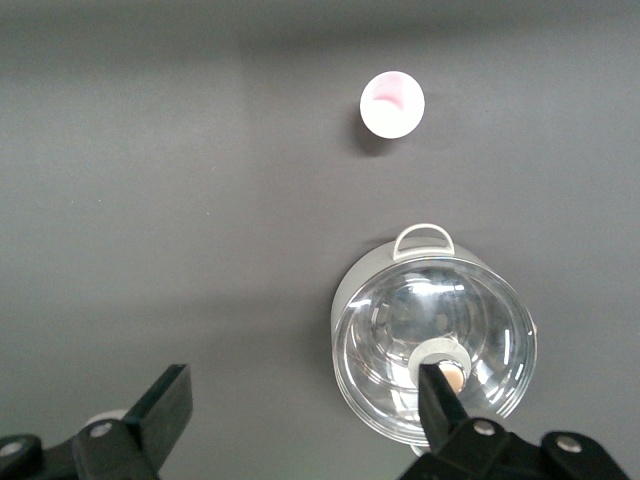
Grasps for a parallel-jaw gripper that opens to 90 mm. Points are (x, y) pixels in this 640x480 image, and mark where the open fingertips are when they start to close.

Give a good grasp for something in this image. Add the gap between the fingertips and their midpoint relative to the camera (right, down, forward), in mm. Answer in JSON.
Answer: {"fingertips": [[395, 69], [403, 142]], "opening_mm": 90, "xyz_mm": [98, -172, 491]}

